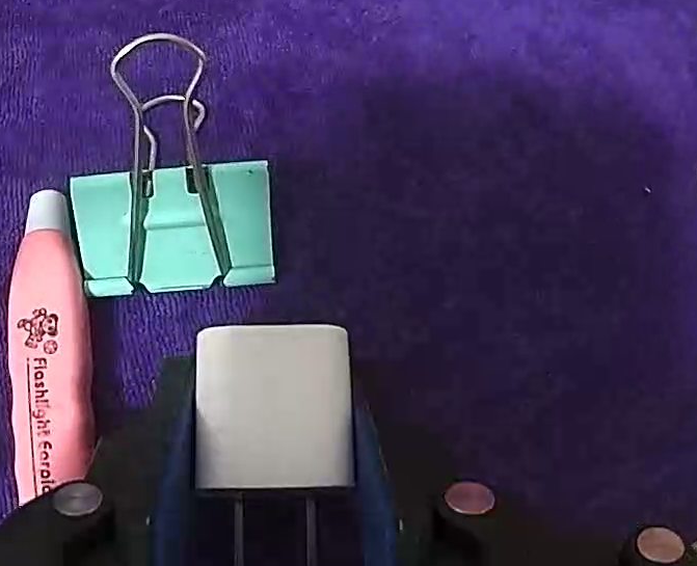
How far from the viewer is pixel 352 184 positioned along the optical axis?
152 mm

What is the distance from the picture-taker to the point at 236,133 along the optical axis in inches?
6.00

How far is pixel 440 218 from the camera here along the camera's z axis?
0.153 meters

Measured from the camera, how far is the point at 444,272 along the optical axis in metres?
0.147

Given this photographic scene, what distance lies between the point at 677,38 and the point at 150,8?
18.4 cm

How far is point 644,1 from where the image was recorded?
20.6cm

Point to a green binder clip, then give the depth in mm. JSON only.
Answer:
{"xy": [177, 228], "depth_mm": 126}

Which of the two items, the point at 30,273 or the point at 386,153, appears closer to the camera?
the point at 30,273

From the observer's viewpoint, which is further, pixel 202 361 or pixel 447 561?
pixel 202 361

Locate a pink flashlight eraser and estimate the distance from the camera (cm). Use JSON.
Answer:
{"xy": [49, 369], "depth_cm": 11.2}

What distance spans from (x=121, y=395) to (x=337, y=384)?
4.7 cm

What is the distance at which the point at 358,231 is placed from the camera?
147 millimetres

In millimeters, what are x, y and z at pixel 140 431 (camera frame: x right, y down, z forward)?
(-32, 24, 94)

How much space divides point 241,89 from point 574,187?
9.2cm

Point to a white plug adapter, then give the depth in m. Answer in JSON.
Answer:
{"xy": [272, 410], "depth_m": 0.104}

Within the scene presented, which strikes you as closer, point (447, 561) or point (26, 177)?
point (447, 561)

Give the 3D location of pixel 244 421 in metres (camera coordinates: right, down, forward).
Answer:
(-0.017, 0.023, 0.103)

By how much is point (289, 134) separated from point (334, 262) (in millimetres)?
36

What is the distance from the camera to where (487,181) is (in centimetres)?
15.9

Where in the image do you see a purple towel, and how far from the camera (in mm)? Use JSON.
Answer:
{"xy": [436, 36], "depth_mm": 177}

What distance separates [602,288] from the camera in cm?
15.2
